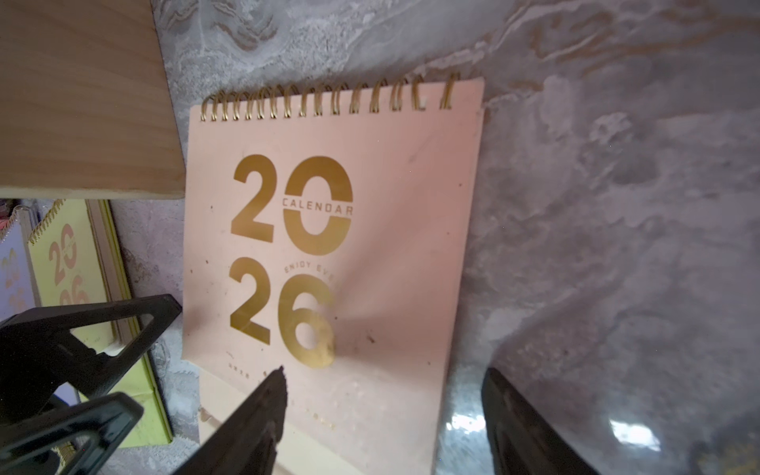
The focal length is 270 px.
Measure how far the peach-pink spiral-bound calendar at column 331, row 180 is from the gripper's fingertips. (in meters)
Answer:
approximately 0.073 meters
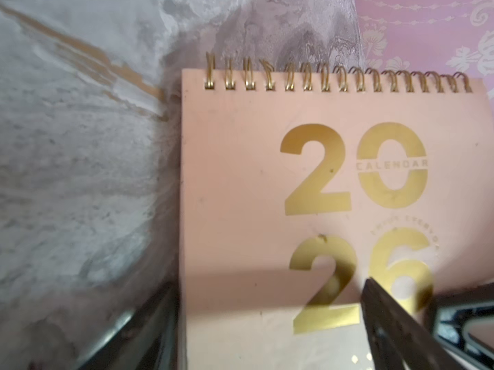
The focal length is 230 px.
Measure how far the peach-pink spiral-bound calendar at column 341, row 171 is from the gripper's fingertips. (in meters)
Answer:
approximately 0.056 meters
